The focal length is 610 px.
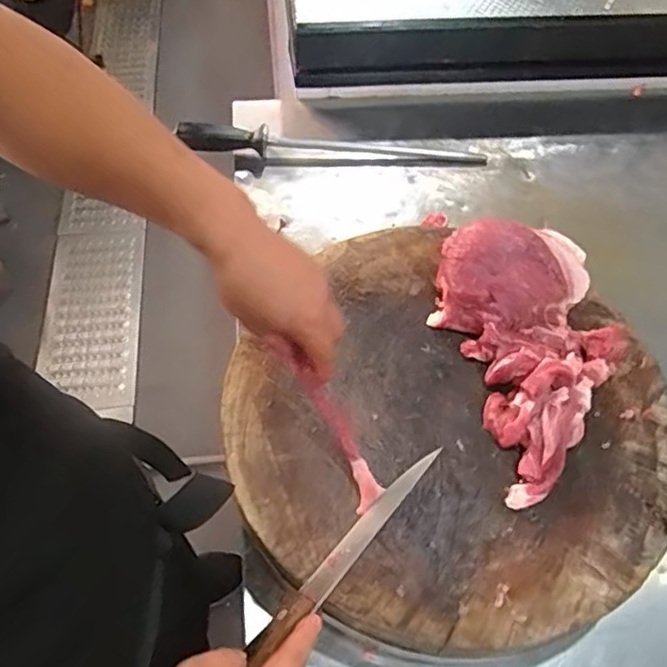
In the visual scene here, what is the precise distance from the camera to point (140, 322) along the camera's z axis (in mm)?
1425

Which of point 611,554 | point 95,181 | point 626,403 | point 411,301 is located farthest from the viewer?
point 411,301

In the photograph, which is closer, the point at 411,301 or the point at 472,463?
the point at 472,463

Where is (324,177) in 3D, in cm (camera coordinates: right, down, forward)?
(-1.1, -19.2, 75.7)

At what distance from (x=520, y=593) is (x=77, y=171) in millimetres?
418

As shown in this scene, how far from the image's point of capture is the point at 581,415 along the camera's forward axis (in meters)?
0.48

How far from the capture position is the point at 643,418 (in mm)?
510

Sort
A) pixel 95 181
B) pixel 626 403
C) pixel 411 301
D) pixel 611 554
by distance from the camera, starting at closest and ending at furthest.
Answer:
1. pixel 95 181
2. pixel 611 554
3. pixel 626 403
4. pixel 411 301

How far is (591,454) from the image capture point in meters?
0.49

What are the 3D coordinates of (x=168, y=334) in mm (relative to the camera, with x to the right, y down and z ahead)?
(-387, 3, 1440)

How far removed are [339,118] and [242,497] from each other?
1.817 feet

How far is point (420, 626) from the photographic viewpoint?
43.0 centimetres

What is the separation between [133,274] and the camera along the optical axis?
147.6cm

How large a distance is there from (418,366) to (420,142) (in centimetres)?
35.7

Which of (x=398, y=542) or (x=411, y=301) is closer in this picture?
(x=398, y=542)

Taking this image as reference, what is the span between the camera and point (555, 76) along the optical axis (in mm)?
809

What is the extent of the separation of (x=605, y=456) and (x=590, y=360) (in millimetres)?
80

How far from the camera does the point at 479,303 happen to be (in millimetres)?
530

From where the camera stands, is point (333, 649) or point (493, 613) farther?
point (333, 649)

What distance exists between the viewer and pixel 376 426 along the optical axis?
50.9cm

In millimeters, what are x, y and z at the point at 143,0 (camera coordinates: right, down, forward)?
(-644, -1129, 2084)

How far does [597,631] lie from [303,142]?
1.985ft

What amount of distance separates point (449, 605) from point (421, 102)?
2.114 ft
